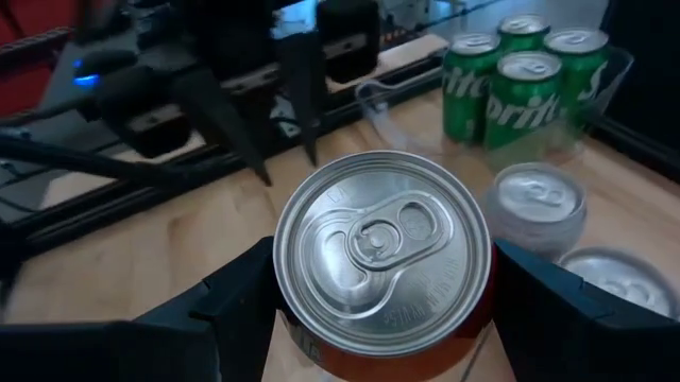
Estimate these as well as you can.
If a hand at the photo's centre retreats from the green can at (473,54), does it go left or right? Answer: left
If you cut the photo in half but wanted to keep the silver-grey soda can at (534,206), which half would you keep, right or left? Answer: right
Suppose you list the objects from nearest to farthest relative to the camera. Is the green can at (473,54) listed earlier than the silver-grey soda can at (534,206)? Answer: no
If the camera had to face away from the silver-grey soda can at (534,206), which way would it rotate, left or right? Answer: left
Flicking between left and right images of a stereo camera here, which would appear to jump less: the green can at (473,54) or the silver-grey soda can at (534,206)? Answer: the green can
Measuring in pixels up from the bottom edge of the photo, is the green can at (473,54) at a greater height than the silver-grey soda can at (534,206)? Answer: yes
